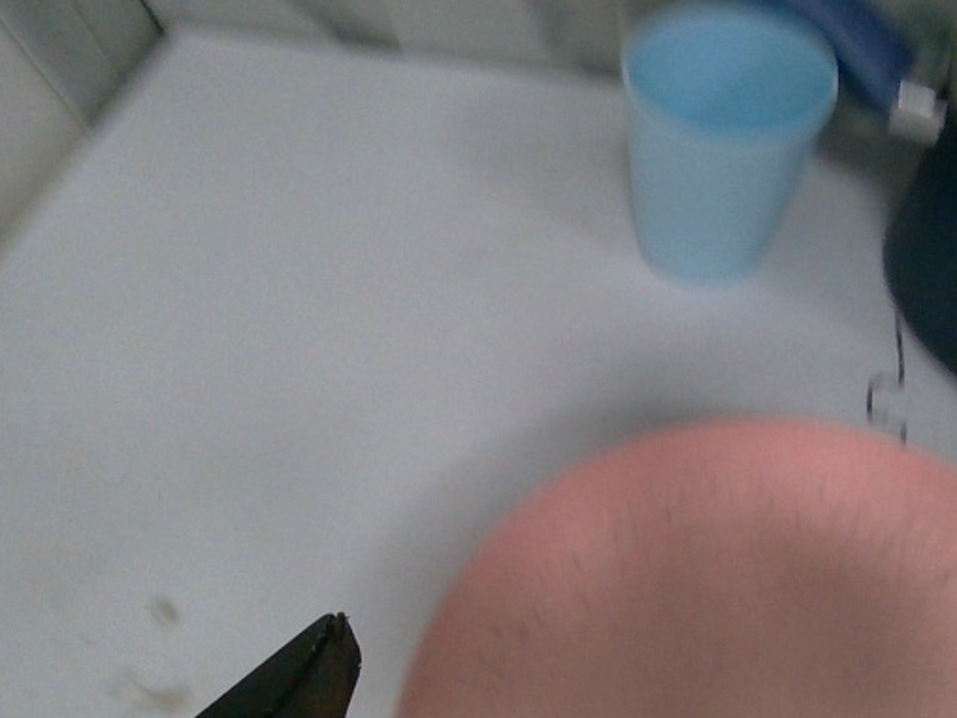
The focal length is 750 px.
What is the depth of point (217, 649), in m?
0.253
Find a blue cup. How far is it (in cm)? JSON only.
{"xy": [731, 85], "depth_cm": 29.7}
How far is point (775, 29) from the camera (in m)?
0.279
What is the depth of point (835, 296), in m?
0.326
